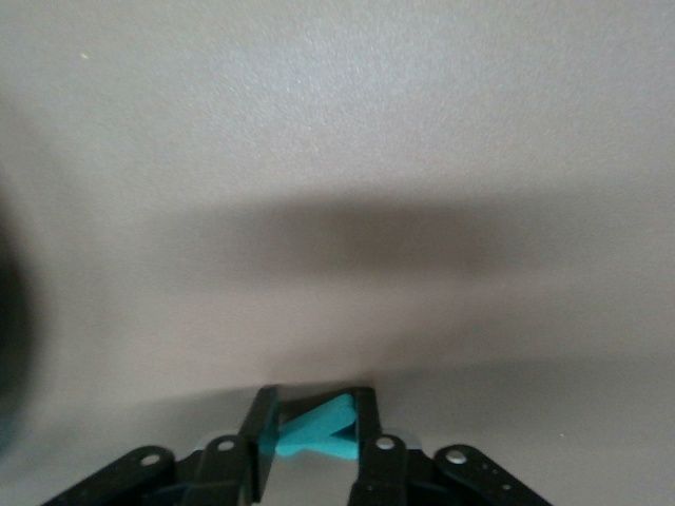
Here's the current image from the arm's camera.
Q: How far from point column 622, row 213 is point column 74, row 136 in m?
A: I get 0.187 m.
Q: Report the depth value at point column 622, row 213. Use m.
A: 0.134 m.
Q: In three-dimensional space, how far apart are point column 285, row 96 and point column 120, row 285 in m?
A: That's roughly 0.091 m.
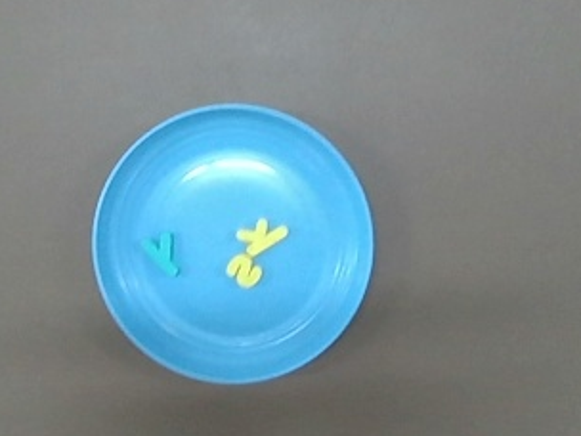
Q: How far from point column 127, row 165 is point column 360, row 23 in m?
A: I get 0.195 m.
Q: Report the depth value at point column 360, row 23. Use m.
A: 0.536 m.
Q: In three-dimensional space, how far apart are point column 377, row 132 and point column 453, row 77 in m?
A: That's roughly 0.067 m.
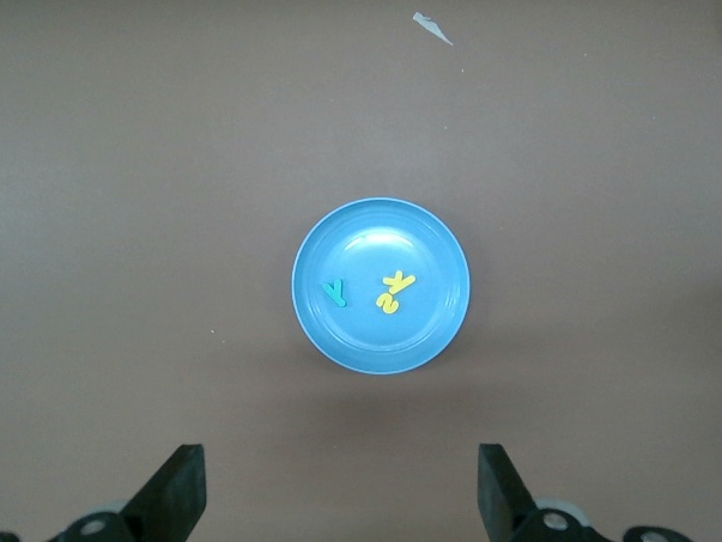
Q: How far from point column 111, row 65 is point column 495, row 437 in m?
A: I get 0.625 m.
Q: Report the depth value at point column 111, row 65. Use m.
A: 0.544 m.
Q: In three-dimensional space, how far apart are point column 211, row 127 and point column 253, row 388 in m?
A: That's roughly 0.310 m.
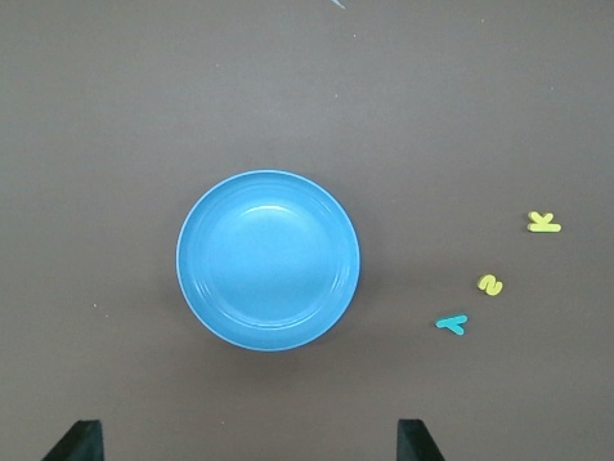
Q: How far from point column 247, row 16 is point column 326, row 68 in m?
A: I get 0.101 m.
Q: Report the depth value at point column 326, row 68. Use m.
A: 0.541 m.
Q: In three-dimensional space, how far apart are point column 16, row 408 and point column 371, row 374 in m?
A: That's roughly 0.425 m.
